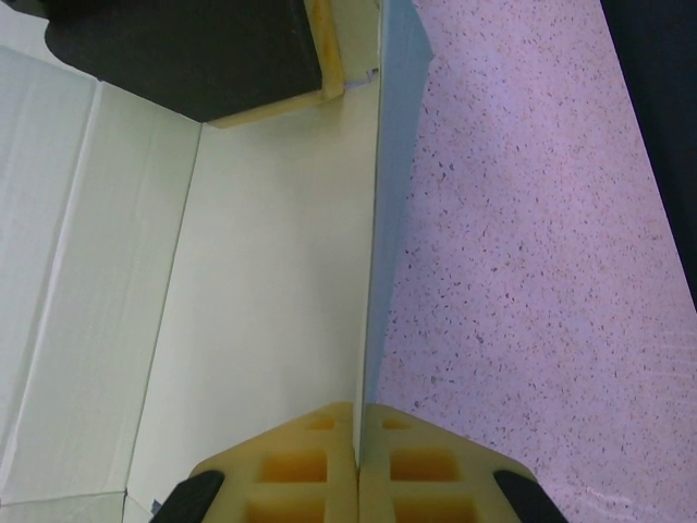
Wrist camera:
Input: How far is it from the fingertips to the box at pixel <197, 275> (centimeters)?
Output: 8.5 cm
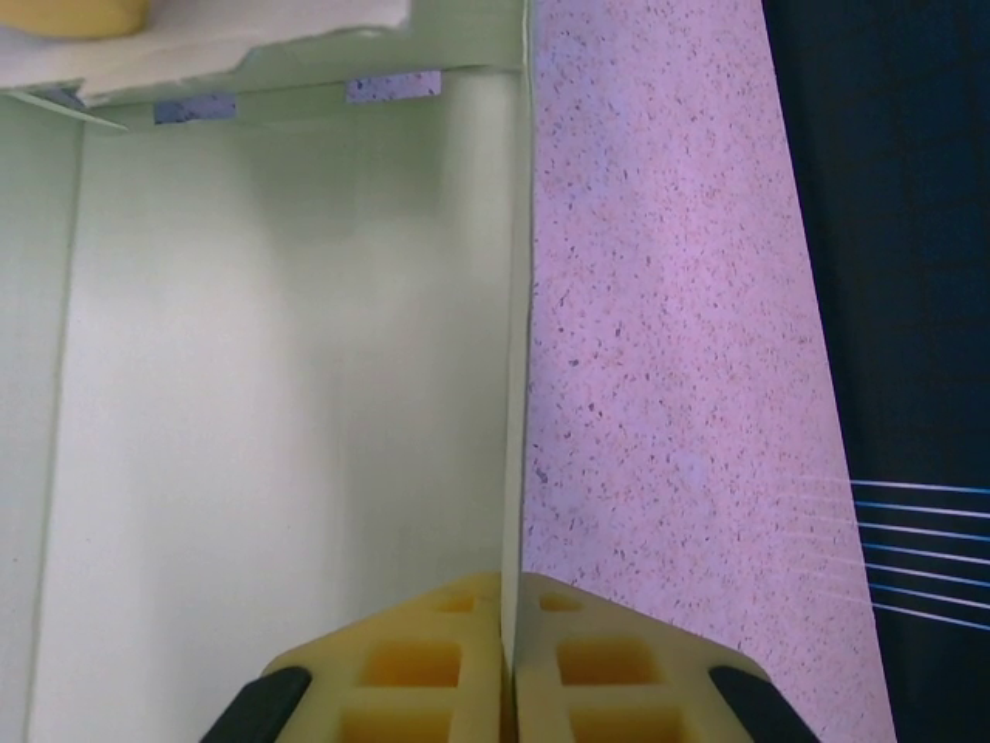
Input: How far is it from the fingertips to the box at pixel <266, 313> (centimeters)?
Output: 9.5 cm
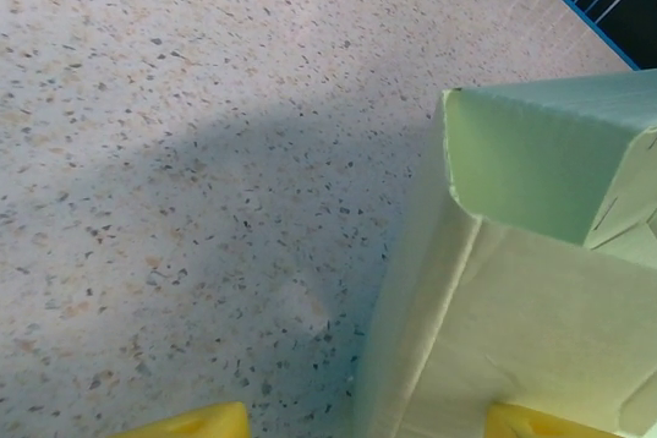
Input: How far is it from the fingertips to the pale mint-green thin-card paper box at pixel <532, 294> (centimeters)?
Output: 4.3 cm
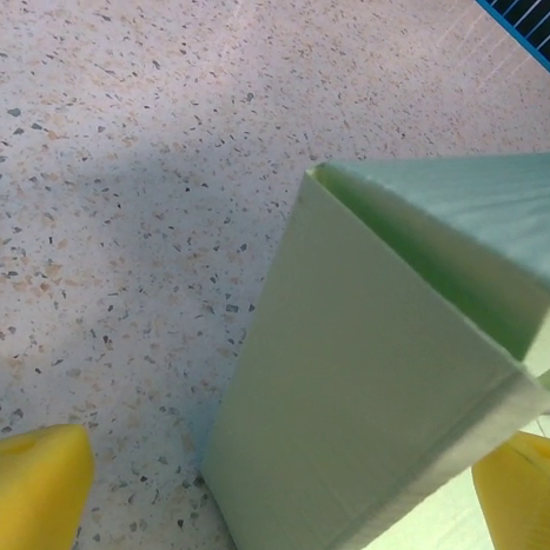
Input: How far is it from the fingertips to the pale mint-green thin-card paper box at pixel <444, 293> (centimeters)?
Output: 5.4 cm
